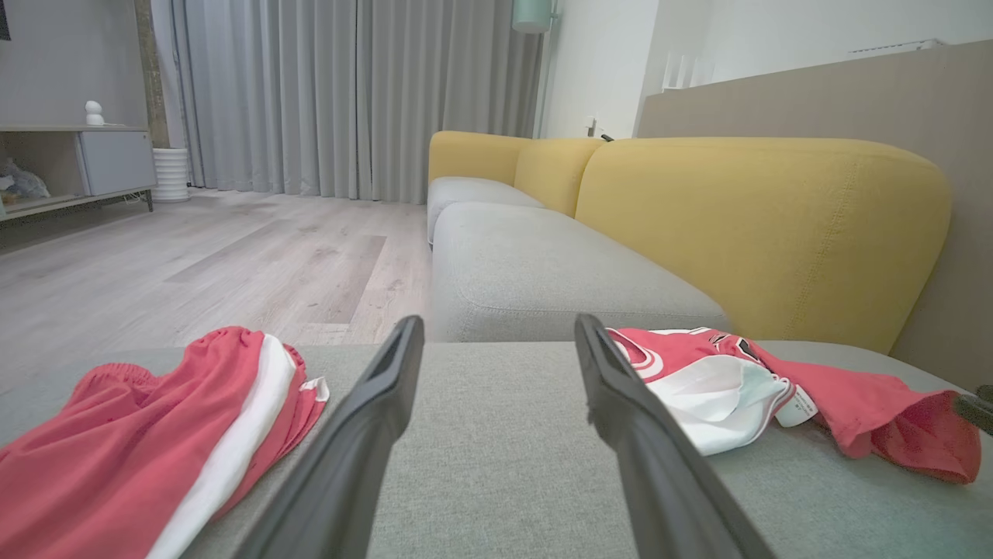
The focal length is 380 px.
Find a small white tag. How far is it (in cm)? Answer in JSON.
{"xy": [797, 410], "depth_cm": 30.0}
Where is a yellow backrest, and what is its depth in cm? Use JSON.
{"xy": [794, 223], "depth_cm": 66.3}
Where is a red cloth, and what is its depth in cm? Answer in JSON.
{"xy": [894, 421], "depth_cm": 28.3}
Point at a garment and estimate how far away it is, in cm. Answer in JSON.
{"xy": [157, 447], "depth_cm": 19.3}
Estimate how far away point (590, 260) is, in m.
0.833
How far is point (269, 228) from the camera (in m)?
2.187
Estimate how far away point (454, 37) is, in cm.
313.3
